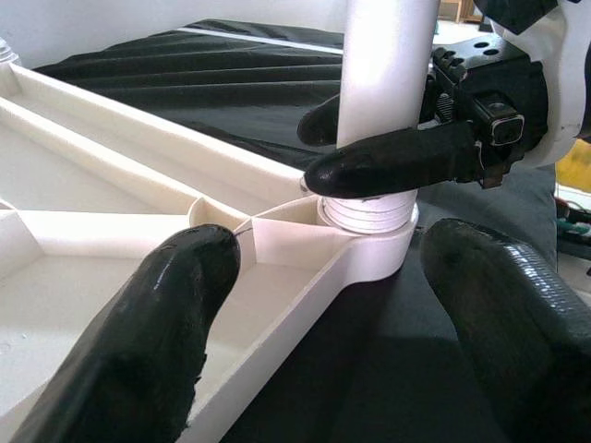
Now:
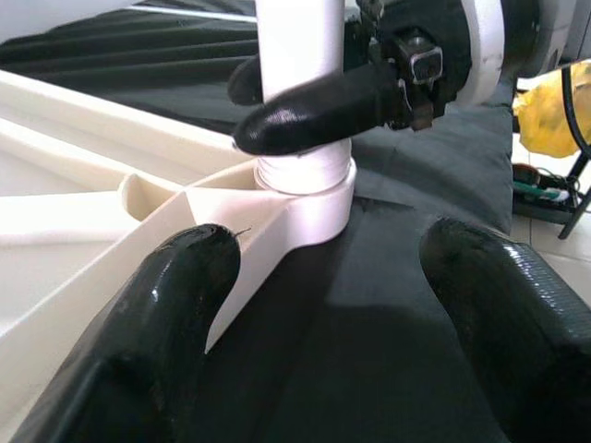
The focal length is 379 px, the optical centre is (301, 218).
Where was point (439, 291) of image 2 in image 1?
on the gripper
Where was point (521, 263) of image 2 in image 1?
on the gripper
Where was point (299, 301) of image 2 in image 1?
[356, 330]
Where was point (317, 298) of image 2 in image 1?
[372, 329]
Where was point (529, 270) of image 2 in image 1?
on the gripper
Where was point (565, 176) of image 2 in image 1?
out of view
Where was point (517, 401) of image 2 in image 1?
on the gripper
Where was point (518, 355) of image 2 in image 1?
on the gripper
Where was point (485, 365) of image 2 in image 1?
on the gripper
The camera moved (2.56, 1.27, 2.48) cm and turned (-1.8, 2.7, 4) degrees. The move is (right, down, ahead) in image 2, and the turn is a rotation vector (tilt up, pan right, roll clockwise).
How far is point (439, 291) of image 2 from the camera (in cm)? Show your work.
In image 1: it moves with the camera, so can't triangulate
Depth by eye ≈ 9.2 cm
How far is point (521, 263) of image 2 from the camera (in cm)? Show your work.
In image 1: it moves with the camera, so can't triangulate
Depth by eye ≈ 6.9 cm
